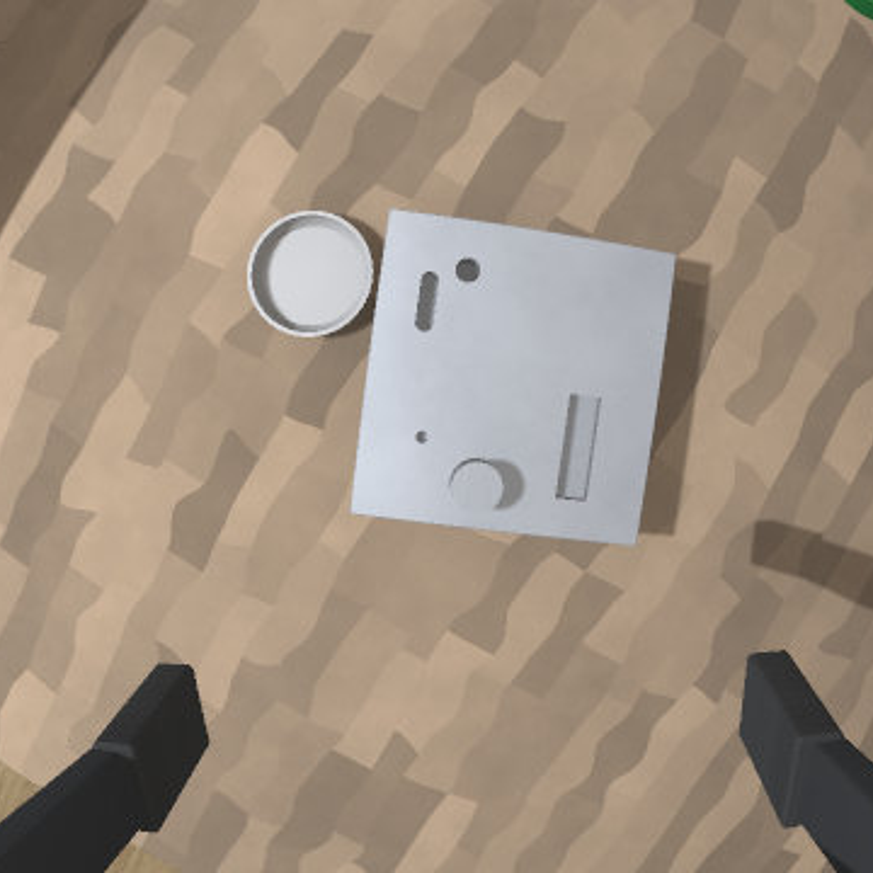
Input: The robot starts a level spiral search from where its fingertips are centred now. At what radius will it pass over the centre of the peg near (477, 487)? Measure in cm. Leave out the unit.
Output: 2
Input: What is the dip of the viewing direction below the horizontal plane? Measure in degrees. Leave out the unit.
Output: 85
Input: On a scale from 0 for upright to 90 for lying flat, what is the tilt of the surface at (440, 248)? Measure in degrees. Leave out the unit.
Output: 90
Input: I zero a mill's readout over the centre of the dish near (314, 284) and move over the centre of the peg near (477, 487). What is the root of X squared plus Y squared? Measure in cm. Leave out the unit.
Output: 13
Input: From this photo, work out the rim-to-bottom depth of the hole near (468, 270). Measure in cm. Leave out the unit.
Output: 2
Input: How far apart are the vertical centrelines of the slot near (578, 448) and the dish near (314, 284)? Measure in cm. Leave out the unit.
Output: 16
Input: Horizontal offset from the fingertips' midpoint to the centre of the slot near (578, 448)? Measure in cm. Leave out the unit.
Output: 7
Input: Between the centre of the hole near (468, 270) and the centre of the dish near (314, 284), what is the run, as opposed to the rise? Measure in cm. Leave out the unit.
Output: 8
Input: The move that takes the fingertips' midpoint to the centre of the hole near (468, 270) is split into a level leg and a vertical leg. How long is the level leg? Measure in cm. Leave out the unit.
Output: 11
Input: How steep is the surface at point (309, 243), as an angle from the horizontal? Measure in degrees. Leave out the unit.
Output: 0
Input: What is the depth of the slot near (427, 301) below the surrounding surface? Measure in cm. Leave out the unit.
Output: 1
